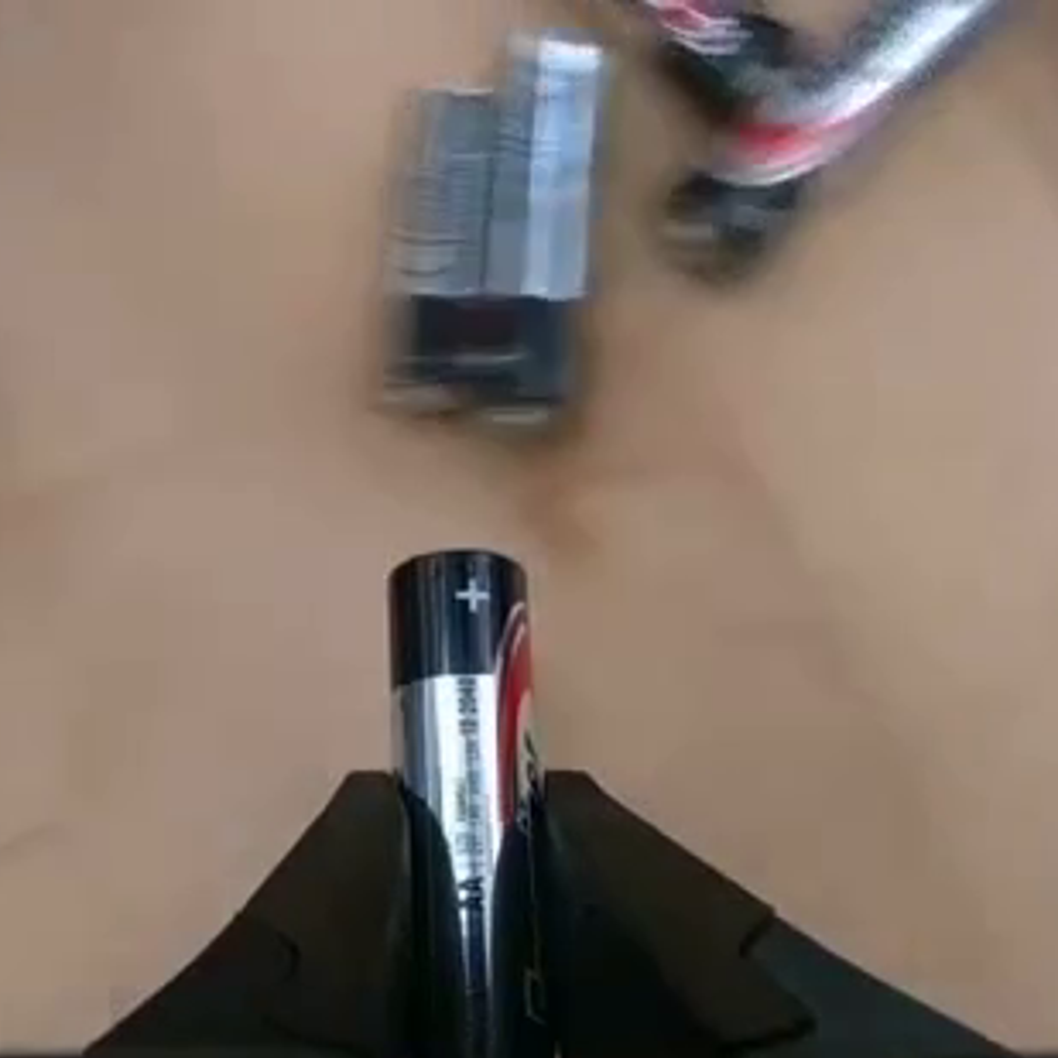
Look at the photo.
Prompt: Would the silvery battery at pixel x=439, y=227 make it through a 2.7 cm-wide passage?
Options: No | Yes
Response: Yes

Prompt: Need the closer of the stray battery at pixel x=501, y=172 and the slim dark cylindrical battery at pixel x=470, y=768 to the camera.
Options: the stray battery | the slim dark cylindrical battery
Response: the slim dark cylindrical battery

